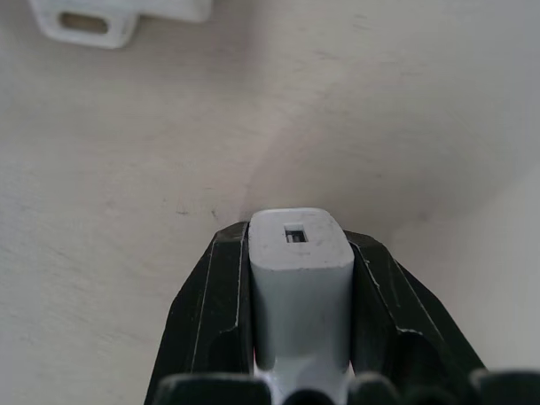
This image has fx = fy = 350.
- Depth of point (424, 53) from the viewer?
- 9.5 cm
- Say which is nearer to the lens: point (36, 16) or point (44, 185).
- Point (36, 16)
- How far is the white charger located at (300, 283) from point (418, 330)?
- 2.3 cm
- How far back from the lens is the white charger located at (300, 283)?
- 7.1 cm
- I'd like to know the distance between point (44, 185) and point (181, 316).
- 6.1 cm
- Which object, point (77, 119) or point (418, 330), has more distance to the camera?
- Point (77, 119)
- what is distance of point (181, 316) to the camera
- 6.1 cm
